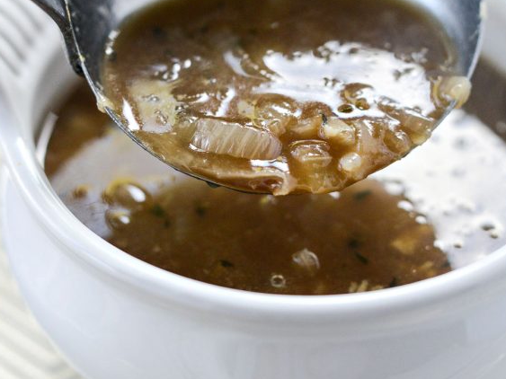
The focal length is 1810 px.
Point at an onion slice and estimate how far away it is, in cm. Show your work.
Pixel: (234, 139)
Opposite edges: (193, 132), (281, 149)
Span in the image = √((281 - 193)² + (149 - 132)²) = 90 px
Physical span ≈ 1.8 cm
Distance = focal length × physical span / span in the image = 1810 × 1.8 / 90 = 36.2 cm
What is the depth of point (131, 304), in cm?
34.5
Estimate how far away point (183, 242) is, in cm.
36.5
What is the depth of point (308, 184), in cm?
35.7
